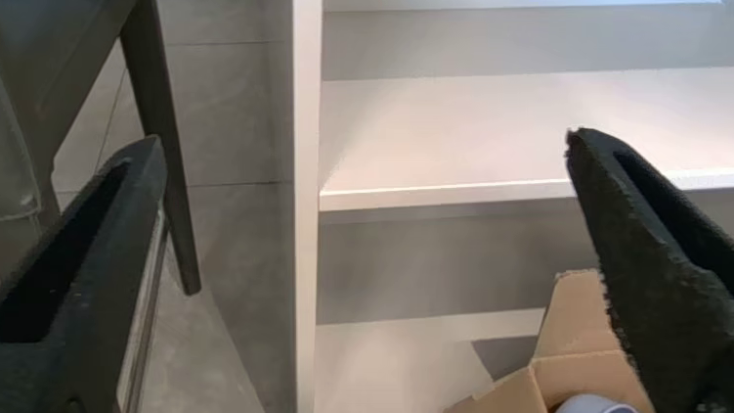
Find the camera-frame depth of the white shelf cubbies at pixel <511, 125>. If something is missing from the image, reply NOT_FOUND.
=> 576 mm.
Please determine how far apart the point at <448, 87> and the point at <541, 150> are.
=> 122 mm.
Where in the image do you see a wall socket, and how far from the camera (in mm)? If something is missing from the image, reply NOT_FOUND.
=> NOT_FOUND
